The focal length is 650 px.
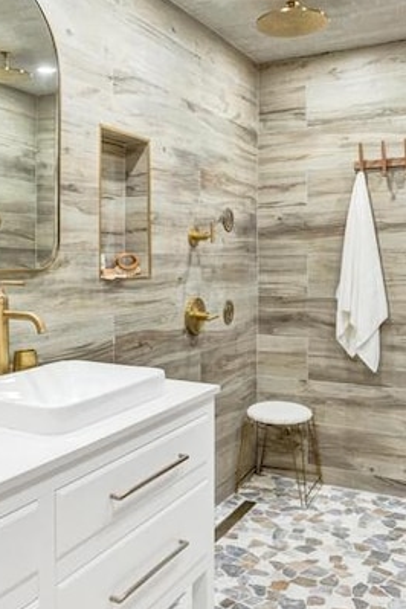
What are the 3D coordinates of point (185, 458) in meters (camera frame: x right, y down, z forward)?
(-0.06, 0.42, 1.87)

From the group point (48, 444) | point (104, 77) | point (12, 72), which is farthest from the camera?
point (104, 77)

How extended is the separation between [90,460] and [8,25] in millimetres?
1384

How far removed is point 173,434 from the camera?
71.6 inches

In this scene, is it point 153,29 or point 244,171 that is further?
point 244,171

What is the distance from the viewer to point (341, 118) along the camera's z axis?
3.73 meters

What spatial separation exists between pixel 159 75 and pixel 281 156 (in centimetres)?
126

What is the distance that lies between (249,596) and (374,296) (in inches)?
66.9

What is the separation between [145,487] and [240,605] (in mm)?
1180

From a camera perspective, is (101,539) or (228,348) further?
(228,348)

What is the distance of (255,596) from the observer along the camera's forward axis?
2.67 metres

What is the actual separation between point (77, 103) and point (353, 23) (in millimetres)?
1766

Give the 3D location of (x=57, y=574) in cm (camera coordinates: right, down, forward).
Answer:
(-31, 56, 139)

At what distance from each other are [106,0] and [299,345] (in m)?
2.26

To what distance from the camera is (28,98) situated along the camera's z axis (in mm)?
2056

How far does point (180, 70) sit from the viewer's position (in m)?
3.02

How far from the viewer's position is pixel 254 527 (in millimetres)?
3285

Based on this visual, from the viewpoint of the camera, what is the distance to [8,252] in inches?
78.8

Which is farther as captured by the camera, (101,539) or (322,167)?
(322,167)

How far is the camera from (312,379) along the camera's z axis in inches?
154

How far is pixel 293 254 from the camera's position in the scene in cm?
389

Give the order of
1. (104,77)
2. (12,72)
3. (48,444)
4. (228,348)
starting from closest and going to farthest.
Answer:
(48,444) → (12,72) → (104,77) → (228,348)

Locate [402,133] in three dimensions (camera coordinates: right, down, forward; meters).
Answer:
(1.09, -0.96, 3.61)
